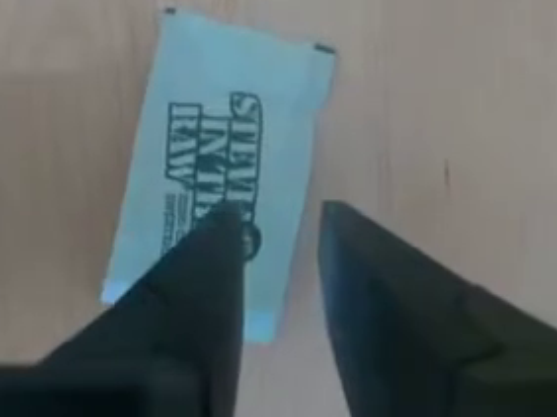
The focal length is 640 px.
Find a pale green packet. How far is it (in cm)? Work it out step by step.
Pixel: (238, 80)
Endpoints: (133, 157), (305, 194)
Apparent size = √((305 - 133)² + (194 - 157)²) = 176 px
True size ≈ 3.4 cm
Depth = focal length · true size / apparent size = 640 · 3.4 / 176 = 12.4 cm
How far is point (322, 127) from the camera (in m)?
0.13
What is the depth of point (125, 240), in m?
0.12
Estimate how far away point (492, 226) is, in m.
0.13
